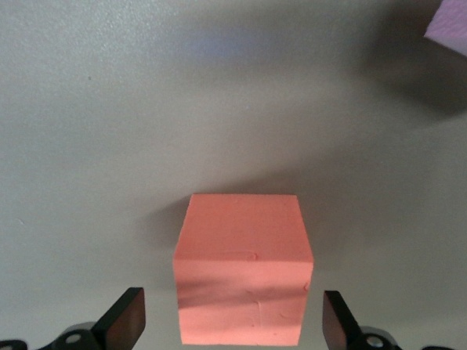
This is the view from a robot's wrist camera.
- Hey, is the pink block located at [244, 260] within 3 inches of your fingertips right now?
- yep
